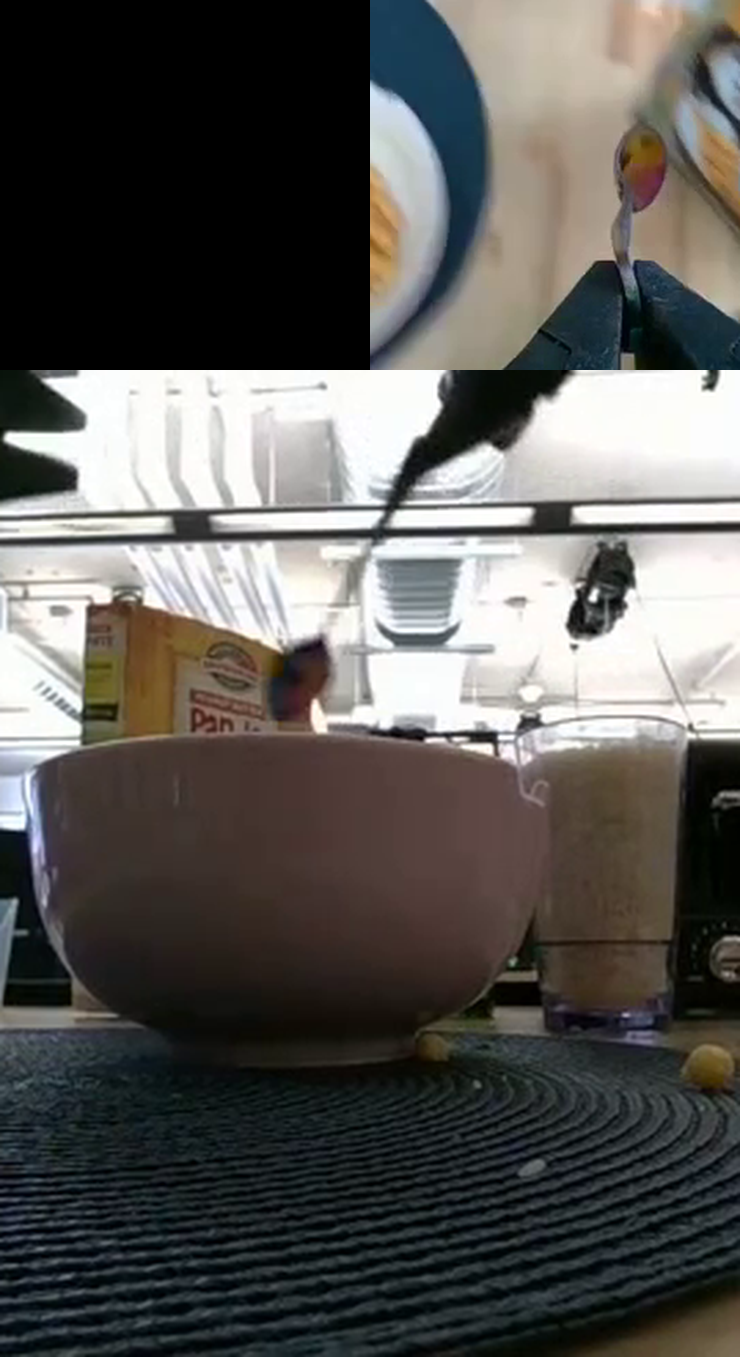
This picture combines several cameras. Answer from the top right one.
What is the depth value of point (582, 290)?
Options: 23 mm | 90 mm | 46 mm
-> 90 mm
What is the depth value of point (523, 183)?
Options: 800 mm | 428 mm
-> 428 mm
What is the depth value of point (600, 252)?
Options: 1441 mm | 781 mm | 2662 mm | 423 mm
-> 423 mm
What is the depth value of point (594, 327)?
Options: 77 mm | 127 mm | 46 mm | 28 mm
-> 77 mm
